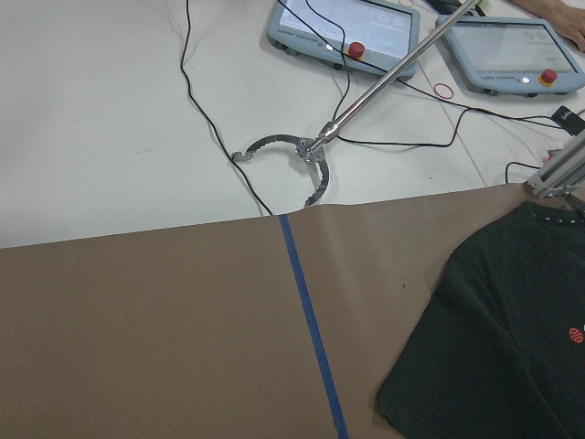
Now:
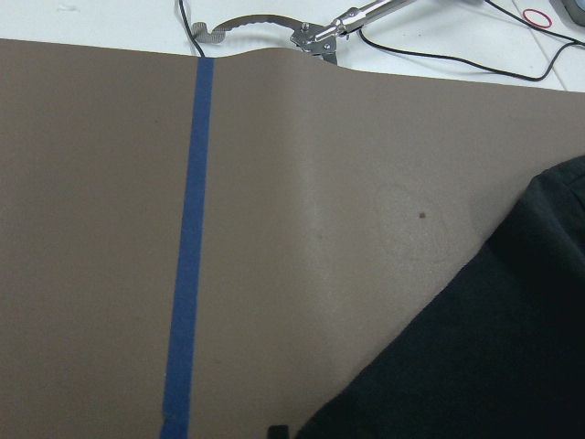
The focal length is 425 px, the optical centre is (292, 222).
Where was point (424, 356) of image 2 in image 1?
[415, 352]
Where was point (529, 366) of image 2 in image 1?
[456, 348]
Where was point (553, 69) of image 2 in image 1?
[457, 134]
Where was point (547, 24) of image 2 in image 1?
[451, 95]
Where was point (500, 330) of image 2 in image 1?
[443, 335]
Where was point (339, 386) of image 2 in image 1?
[386, 372]
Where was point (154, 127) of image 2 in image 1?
[274, 265]
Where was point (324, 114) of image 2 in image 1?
[348, 238]
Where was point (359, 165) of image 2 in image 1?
[371, 264]
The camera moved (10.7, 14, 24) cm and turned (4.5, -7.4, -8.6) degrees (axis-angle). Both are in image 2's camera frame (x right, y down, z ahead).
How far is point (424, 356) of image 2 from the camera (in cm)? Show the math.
Same point in image 1: (415, 352)
Lens distortion: small
With the camera's turn undone = (415, 352) rotated by (-4.5, 7.4, 8.6) degrees = (456, 419)
Shift in y = 419 - 356 = 63 px
Pixels from centre = 419 - 222 = 197 px
Depth = (focal length * move down - pixels from centre * move ahead) / shift = (425 * 14 - 197 * 24) / 63 = (5950 - 4728) / 63 = 1222 / 63 = 19.4 cm
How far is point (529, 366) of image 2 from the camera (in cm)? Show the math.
Same point in image 1: (456, 348)
Lens distortion: small
With the camera's turn undone = (456, 348) rotated by (-4.5, 7.4, 8.6) degrees = (503, 424)
Shift in y = 424 - 366 = 58 px
Pixels from centre = 424 - 222 = 202 px
Depth = (focal length * move down - pixels from centre * move ahead) / shift = (425 * 14 - 202 * 24) / 58 = (5950 - 4848) / 58 = 1102 / 58 = 19.0 cm
